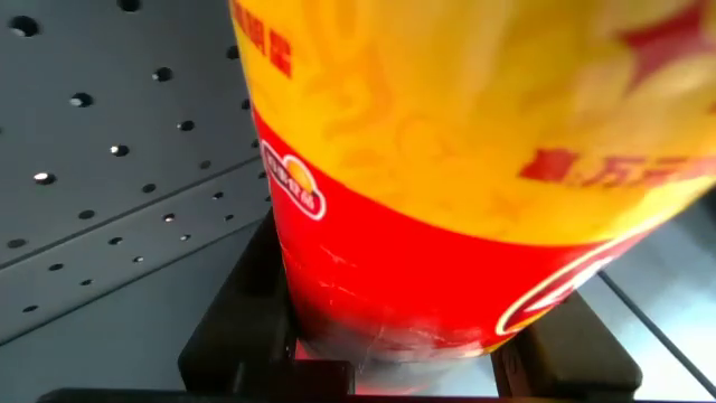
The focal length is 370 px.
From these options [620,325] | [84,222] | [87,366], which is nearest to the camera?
[84,222]

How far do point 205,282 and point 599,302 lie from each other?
0.217 m

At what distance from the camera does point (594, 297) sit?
212 mm

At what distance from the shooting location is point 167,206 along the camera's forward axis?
14.9cm

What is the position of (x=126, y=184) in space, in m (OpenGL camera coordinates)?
(-0.082, 0.009, -0.131)

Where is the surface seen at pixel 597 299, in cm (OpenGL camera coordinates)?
(13.8, -5.2, -21.1)

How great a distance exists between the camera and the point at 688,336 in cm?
20.5

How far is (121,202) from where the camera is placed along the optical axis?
0.439 feet

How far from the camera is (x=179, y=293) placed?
0.599 ft

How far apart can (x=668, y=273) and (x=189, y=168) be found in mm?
272

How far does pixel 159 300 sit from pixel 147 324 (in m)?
0.012

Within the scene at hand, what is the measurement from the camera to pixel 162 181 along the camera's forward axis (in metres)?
0.139

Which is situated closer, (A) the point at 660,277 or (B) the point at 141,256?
(B) the point at 141,256

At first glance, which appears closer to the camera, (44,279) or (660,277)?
(44,279)

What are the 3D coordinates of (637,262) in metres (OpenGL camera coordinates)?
(0.171, -0.033, -0.226)

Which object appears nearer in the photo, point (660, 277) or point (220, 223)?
point (220, 223)

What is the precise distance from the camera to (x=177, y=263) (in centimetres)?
18.8

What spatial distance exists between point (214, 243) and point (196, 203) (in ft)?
0.142

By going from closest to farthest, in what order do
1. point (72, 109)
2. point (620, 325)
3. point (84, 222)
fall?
point (72, 109) < point (84, 222) < point (620, 325)

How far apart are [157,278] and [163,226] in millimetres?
41

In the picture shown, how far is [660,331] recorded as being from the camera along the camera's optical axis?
0.673 feet

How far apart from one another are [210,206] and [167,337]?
0.217ft

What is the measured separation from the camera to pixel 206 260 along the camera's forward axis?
7.55 inches
